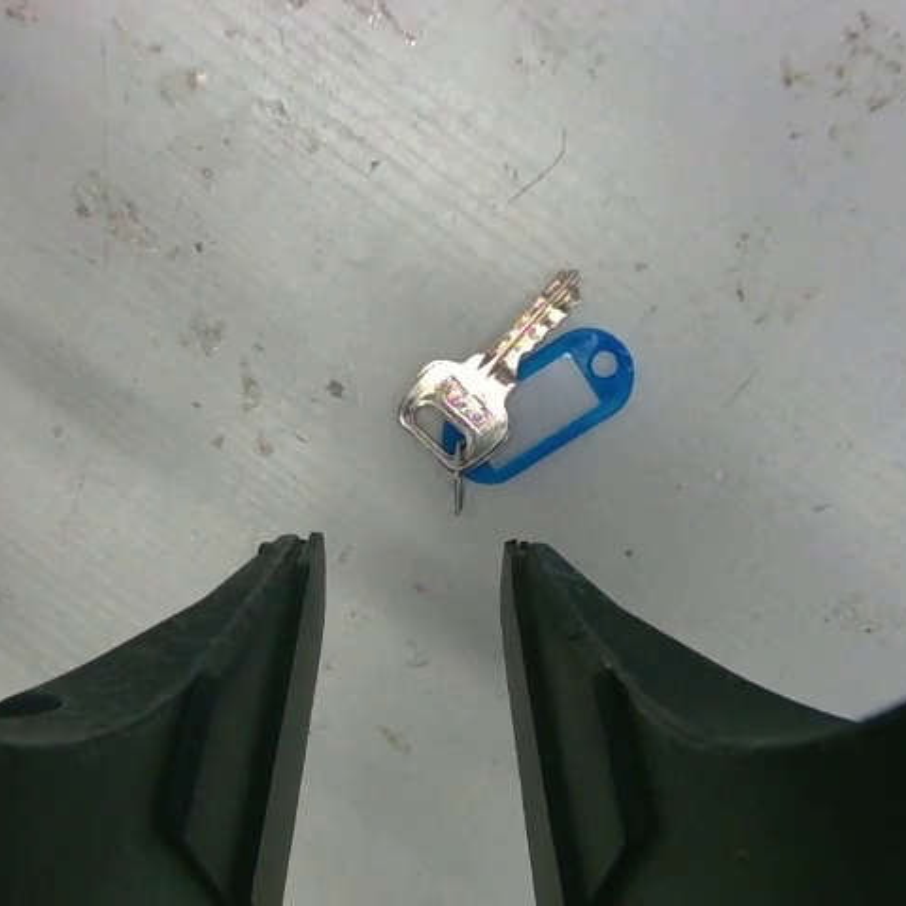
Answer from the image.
The sideways direction that takes the gripper toward the silver key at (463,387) is right.
On the horizontal axis of the image, the blue tag is positioned relative to the gripper on the right.
